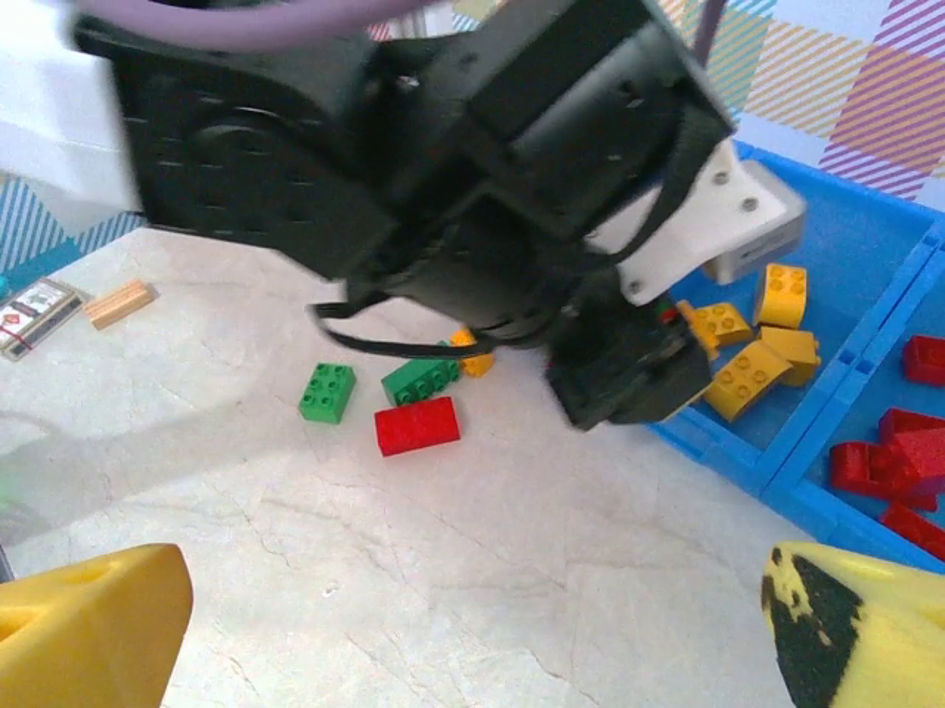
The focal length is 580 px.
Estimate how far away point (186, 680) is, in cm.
37.2
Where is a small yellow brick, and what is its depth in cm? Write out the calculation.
Location: (756, 368)
Edges: (716, 409), (774, 351)
Apparent span = sqrt((774 - 716)^2 + (409 - 351)^2) = 82 px
Actual span ≈ 6.1 cm
Distance = focal length * actual span / apparent span = 580 * 6.1 / 82 = 43.1 cm
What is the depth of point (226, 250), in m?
0.642
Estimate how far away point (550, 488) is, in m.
0.432
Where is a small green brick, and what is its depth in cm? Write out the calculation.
Location: (322, 404)
Edges: (317, 420), (337, 365)
Apparent span = sqrt((337 - 317)^2 + (420 - 365)^2) = 59 px
Actual span ≈ 5.0 cm
Distance = focal length * actual span / apparent span = 580 * 5.0 / 59 = 49.2 cm
